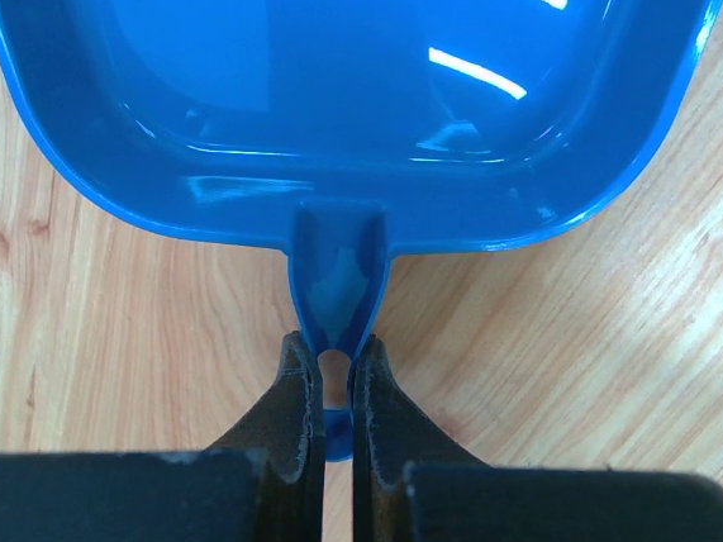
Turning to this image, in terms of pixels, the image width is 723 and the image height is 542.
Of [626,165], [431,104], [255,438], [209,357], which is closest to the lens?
[255,438]

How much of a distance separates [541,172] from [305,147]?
5.5 centimetres

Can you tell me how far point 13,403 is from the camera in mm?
210

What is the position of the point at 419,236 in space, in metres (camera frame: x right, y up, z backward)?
(0.012, 0.007, -0.110)

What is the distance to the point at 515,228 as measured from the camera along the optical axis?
0.359 feet

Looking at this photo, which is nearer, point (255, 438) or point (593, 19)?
point (255, 438)

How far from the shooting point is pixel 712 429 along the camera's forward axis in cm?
13.1

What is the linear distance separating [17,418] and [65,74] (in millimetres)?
156

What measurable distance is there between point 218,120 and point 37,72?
0.130 feet

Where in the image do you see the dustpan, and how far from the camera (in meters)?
(345,79), 0.127 meters

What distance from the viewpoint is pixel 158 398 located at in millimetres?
184

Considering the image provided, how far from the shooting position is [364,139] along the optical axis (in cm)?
13.1

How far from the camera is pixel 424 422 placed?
8.9 cm

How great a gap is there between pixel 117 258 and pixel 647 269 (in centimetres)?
14.8

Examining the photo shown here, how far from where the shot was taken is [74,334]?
186 millimetres

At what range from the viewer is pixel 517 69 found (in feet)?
0.388

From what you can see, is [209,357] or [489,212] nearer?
[489,212]

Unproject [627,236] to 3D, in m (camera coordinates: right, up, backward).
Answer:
(0.059, 0.008, -0.123)
